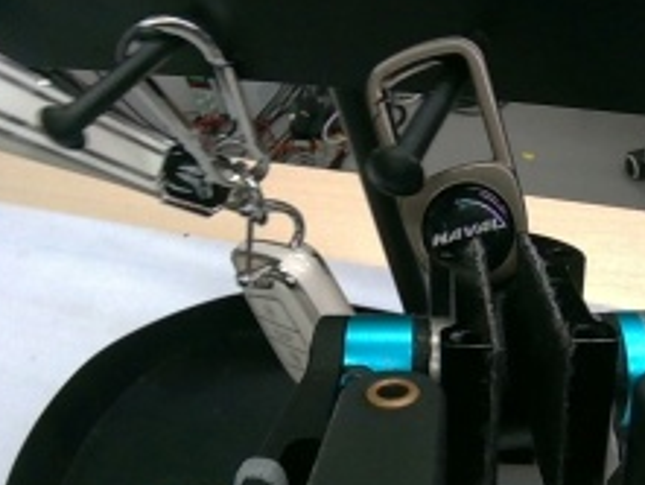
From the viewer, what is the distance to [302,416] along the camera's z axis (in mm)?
77

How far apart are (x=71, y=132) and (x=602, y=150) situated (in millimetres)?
1247

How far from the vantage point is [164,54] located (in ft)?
0.457

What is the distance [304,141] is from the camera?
4.603 feet

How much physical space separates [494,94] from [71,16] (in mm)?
102

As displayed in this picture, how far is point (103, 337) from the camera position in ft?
1.111

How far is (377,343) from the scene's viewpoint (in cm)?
8.6

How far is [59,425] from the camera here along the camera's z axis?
0.929 feet

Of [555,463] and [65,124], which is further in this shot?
[65,124]

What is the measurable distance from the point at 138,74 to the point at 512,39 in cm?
7.3

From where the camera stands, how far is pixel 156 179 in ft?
0.544

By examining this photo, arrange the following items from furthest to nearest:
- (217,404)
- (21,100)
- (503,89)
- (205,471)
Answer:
(217,404), (205,471), (21,100), (503,89)

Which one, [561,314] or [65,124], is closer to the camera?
[561,314]

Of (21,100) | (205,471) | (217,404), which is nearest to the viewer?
(21,100)

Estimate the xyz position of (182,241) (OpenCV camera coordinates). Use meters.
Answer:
(-0.076, 0.000, 0.373)

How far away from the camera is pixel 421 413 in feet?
0.214

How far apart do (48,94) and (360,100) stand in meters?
0.066

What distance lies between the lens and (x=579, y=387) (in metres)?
0.074

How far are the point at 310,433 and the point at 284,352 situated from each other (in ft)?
0.435

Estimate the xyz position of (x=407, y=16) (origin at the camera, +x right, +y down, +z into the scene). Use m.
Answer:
(0.016, -0.043, 0.120)

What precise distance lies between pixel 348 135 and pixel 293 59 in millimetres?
29

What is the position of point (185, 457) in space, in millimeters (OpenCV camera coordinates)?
(-57, 91, 279)

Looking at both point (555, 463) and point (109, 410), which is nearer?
point (555, 463)
